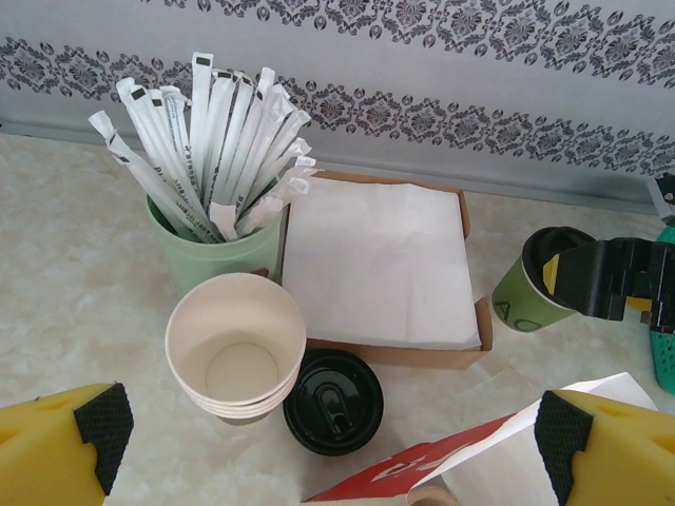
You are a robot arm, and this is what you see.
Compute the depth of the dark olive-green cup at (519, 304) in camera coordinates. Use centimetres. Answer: 41.8
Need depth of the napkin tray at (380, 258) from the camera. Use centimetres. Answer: 44.7
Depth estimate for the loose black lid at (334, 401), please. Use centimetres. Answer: 38.5
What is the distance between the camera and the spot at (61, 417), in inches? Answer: 2.9
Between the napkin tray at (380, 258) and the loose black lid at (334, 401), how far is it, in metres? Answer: 0.154
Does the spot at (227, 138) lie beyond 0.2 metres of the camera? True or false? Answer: true
